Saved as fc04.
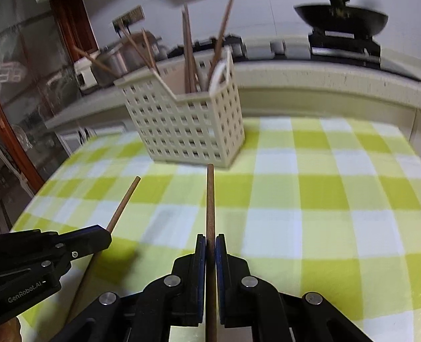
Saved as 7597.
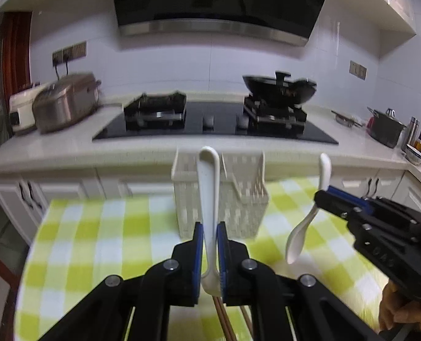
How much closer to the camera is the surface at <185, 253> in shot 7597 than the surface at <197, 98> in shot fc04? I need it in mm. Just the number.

129

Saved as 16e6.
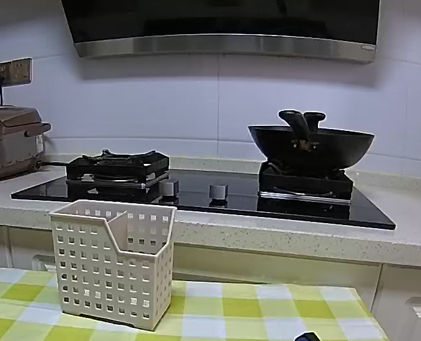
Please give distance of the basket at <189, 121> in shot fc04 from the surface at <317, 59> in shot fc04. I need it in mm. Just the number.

349

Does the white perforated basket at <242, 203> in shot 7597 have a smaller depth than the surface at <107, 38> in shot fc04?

yes

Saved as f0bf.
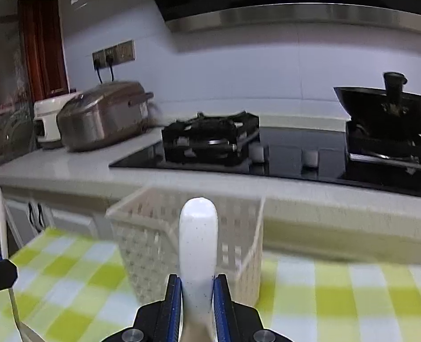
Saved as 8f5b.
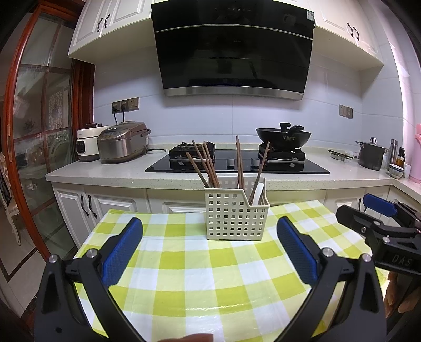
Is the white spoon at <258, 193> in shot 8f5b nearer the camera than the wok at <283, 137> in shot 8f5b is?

yes

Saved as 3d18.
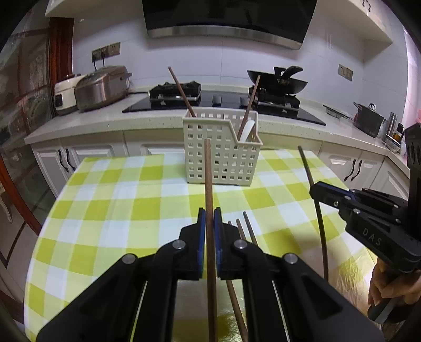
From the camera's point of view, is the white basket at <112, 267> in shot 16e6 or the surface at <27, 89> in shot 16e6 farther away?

surface at <27, 89> in shot 16e6

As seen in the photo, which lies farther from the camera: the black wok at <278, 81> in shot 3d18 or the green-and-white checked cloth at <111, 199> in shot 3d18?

black wok

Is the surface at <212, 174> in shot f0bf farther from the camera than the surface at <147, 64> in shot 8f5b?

no

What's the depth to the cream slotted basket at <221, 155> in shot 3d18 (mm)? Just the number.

307

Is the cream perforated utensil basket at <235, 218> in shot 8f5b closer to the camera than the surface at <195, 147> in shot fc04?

no

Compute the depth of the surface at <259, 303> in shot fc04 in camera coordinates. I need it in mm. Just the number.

58

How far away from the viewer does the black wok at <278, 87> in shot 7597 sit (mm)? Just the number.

565

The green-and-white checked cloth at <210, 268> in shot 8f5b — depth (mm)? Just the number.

301

